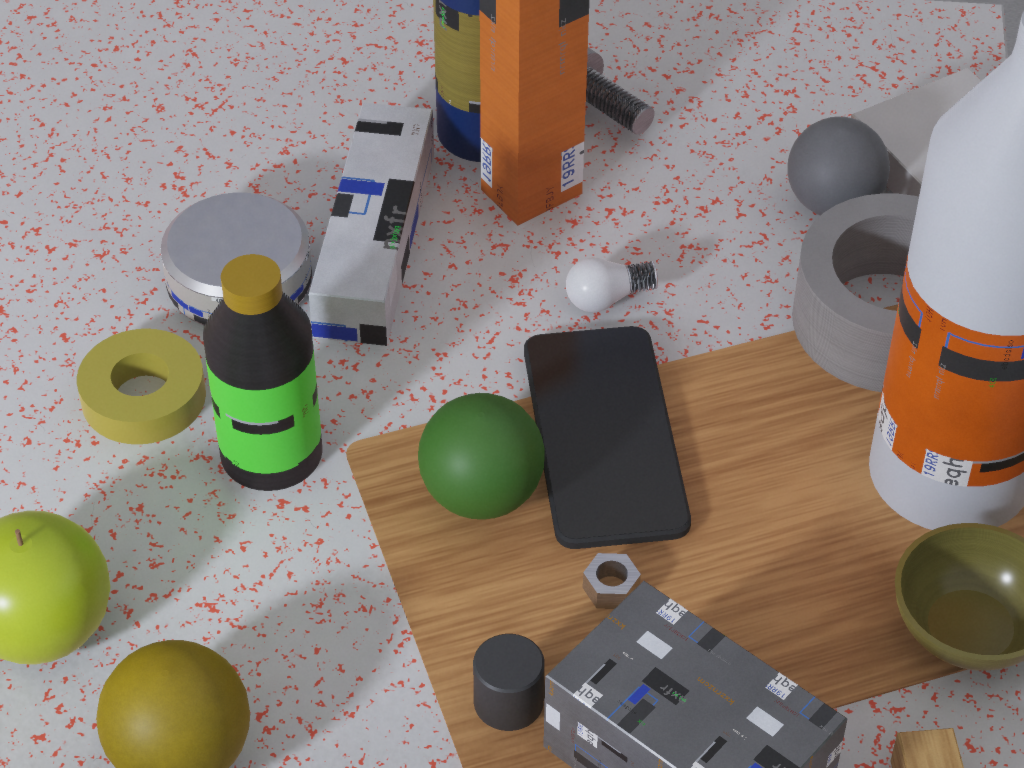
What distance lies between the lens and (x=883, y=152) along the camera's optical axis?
52.33 inches

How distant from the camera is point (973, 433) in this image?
113.9 cm

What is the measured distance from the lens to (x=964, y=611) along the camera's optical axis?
1.162 meters

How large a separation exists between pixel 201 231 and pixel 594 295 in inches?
9.01

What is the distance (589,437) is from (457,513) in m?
0.095

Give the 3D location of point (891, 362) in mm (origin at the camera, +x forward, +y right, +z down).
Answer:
(1160, 195, -11)

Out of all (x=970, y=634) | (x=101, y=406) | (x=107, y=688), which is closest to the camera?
(x=107, y=688)

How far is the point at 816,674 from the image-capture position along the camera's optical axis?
114.1cm

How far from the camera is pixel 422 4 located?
58.75 inches

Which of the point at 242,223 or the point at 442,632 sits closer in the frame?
the point at 442,632

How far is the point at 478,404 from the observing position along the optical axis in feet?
3.845

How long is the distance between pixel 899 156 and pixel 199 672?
21.71 inches

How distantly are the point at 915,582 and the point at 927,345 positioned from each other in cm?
12.9

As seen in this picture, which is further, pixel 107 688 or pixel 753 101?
pixel 753 101

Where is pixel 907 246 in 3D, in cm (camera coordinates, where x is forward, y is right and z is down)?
(130.8, 22.9, -7.9)

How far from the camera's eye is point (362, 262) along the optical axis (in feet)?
4.205

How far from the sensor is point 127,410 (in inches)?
48.51
